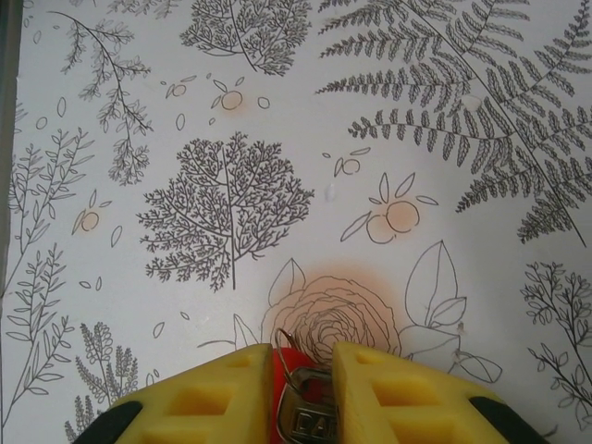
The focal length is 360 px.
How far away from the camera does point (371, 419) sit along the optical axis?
58mm

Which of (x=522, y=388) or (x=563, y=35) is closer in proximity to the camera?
(x=522, y=388)

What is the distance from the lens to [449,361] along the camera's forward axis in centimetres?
9.7

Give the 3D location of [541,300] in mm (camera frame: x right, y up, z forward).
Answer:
(66, -21, 98)

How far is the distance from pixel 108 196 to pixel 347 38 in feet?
0.371

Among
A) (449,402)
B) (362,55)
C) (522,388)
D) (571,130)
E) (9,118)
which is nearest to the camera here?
(449,402)

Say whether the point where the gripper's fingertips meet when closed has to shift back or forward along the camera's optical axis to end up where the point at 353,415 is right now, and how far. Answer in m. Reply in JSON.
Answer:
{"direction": "back", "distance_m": 0.030}

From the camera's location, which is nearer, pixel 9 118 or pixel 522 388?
pixel 522 388

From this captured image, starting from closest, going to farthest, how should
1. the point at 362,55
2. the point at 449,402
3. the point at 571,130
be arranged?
the point at 449,402 → the point at 571,130 → the point at 362,55

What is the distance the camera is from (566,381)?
0.296 ft

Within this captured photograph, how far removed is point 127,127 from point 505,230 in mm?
146

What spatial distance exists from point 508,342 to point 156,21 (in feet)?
0.634

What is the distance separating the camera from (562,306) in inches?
3.79

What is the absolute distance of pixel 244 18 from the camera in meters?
0.160

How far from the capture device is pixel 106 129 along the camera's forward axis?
0.499 feet

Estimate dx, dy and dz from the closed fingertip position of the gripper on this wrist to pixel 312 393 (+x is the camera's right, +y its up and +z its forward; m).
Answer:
(0.002, -0.011, 0.004)

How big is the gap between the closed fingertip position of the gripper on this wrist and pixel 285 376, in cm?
1.1

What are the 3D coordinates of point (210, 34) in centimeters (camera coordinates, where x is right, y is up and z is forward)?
(-3.9, 8.4, 16.0)

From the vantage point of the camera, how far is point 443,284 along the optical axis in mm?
104

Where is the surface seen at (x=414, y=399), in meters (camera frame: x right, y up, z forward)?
(0.023, -0.035, 0.071)

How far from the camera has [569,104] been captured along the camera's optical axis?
0.382ft

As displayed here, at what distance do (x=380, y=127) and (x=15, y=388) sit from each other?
151mm

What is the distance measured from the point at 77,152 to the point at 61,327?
0.072 metres

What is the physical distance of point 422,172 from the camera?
11.8 centimetres

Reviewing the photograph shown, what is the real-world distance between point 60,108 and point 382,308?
16.3cm

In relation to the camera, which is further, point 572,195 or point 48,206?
point 48,206

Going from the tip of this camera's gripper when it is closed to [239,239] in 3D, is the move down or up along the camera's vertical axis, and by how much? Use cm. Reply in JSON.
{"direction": "up", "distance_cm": 3.0}
